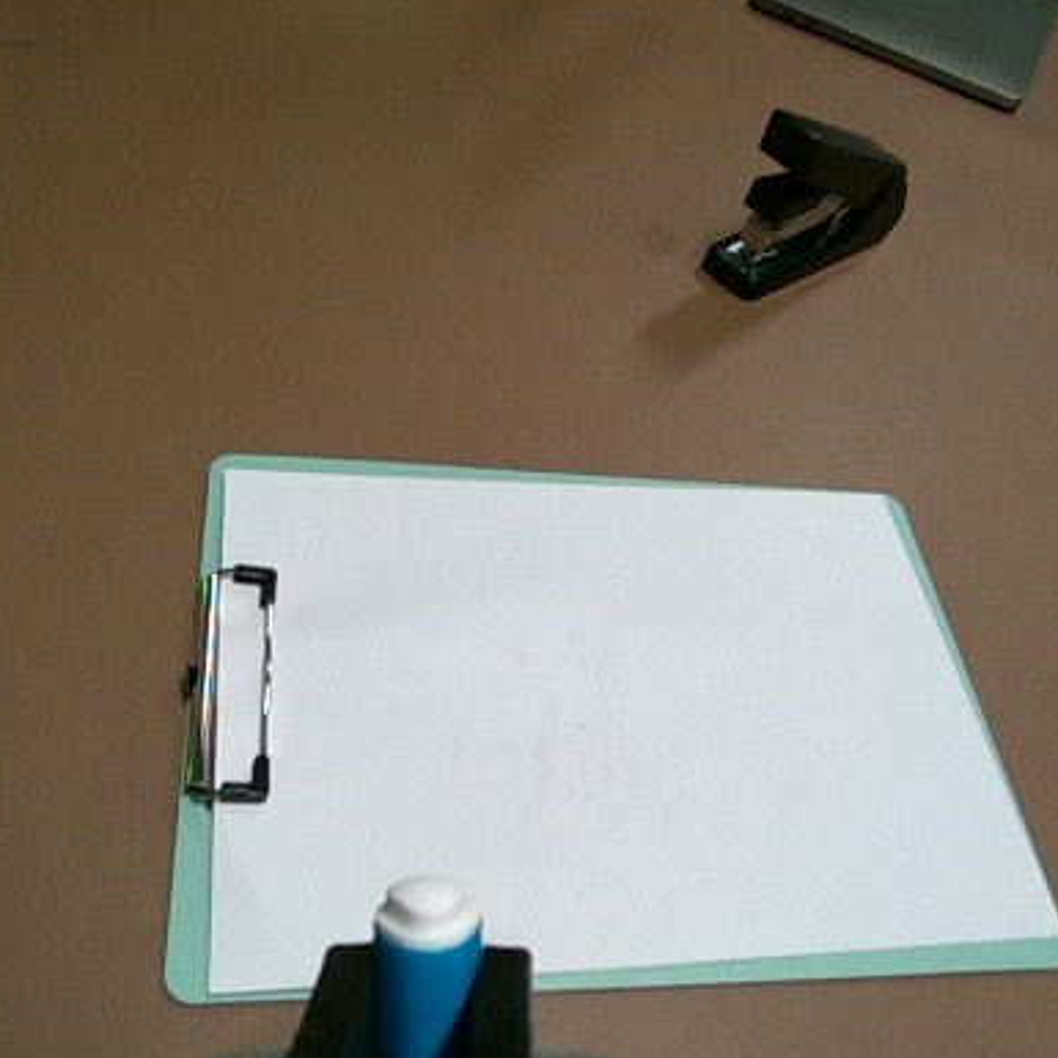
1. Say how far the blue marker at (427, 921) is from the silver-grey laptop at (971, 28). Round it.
About 90 centimeters
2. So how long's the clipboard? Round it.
About 31 centimeters
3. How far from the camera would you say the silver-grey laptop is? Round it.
About 80 centimeters
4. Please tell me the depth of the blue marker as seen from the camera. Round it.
About 15 centimeters
